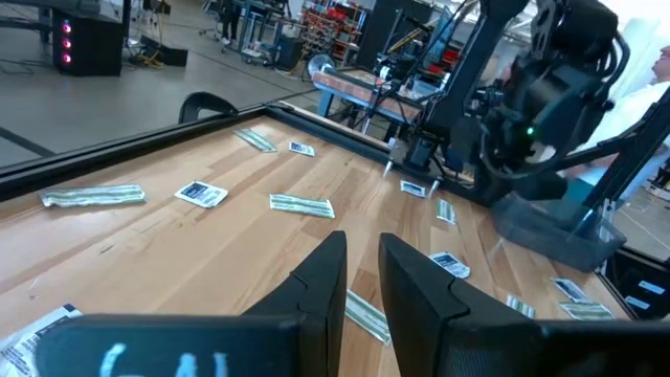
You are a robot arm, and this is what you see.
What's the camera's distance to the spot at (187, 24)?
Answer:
about 471.8 centimetres
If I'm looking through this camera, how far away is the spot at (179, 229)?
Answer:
about 35.1 centimetres
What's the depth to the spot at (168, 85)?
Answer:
about 378.2 centimetres
